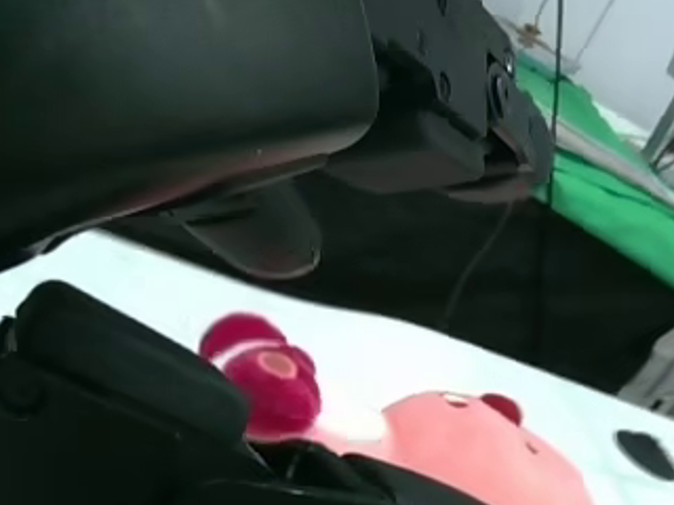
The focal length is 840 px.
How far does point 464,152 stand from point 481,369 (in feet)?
1.697

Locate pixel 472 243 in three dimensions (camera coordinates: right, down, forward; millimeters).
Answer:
(150, -9, 921)

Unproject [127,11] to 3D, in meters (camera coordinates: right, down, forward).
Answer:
(-0.016, -0.018, 0.068)

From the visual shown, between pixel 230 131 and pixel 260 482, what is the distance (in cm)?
4.4

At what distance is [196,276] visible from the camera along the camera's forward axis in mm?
552

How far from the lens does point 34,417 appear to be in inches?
3.36

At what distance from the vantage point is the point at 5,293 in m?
0.440

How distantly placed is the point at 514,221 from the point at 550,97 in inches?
17.19

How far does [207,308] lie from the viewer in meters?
0.523

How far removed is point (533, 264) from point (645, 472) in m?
0.370

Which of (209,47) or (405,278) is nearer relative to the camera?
(209,47)

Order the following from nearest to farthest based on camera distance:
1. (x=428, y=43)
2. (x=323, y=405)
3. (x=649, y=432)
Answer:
1. (x=428, y=43)
2. (x=323, y=405)
3. (x=649, y=432)

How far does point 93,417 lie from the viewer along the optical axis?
3.50 inches

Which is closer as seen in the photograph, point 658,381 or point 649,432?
point 649,432

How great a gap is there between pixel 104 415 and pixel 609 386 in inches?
40.00

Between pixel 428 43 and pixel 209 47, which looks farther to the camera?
pixel 428 43

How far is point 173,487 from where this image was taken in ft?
0.307

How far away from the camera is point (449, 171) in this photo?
13.4cm

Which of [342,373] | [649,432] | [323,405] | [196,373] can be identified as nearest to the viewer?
[196,373]

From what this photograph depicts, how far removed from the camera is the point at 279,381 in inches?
10.64

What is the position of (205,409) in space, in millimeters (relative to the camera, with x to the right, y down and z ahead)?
(-16, 19, 101)

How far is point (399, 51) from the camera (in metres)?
0.118
